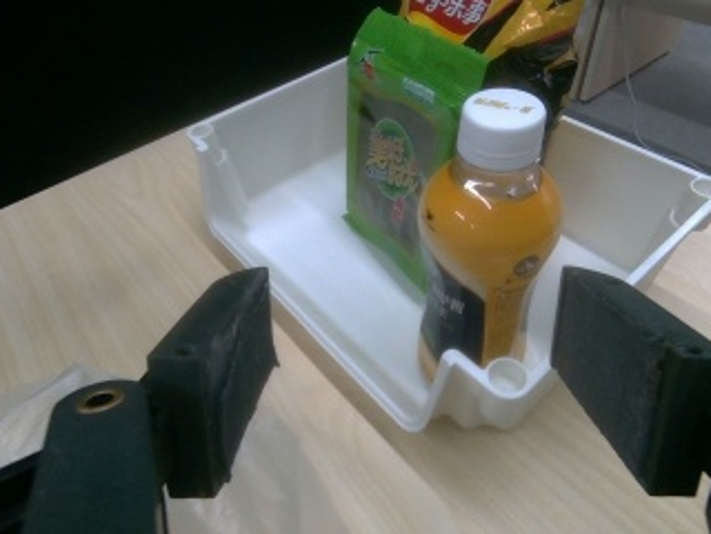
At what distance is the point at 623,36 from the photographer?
5.077 ft

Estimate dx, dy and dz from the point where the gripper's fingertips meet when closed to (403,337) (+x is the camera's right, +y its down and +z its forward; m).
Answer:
(0.018, 0.038, 0.194)

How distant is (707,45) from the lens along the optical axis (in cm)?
184.0

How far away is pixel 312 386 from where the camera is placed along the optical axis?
29.2cm

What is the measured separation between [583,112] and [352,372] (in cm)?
164.2

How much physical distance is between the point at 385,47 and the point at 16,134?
52.0 centimetres

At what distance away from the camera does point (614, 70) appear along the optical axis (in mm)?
1632

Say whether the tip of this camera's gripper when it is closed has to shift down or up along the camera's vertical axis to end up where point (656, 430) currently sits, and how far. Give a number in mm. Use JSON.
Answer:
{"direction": "down", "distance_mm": 17}

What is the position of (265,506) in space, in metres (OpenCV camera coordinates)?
(-0.046, 0.122, 0.246)

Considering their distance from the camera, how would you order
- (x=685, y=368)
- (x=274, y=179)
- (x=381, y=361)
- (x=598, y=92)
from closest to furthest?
(x=685, y=368) < (x=381, y=361) < (x=274, y=179) < (x=598, y=92)

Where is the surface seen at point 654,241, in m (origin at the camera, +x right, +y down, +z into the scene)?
(0.188, -0.016, 0.297)

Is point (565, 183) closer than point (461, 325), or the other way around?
point (461, 325)

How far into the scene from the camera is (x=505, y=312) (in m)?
0.216

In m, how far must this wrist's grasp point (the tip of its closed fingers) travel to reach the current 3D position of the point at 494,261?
0.087

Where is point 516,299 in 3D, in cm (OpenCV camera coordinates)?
(7.0, 1.4, 20.9)

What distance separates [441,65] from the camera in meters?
0.247

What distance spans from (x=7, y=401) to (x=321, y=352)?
16.0 cm

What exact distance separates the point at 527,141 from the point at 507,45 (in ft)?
0.293

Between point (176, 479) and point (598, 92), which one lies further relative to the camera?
point (598, 92)

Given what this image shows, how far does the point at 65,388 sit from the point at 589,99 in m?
1.828

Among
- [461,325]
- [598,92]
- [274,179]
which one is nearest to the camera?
[461,325]

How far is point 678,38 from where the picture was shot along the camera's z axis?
1820 millimetres

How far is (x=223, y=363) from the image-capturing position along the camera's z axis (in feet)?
0.246

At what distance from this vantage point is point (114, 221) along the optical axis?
417 millimetres

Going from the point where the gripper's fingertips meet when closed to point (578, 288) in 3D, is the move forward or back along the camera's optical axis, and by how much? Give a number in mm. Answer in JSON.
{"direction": "back", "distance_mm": 22}

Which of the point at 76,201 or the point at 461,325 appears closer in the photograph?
the point at 461,325

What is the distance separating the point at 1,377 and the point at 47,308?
0.184 ft
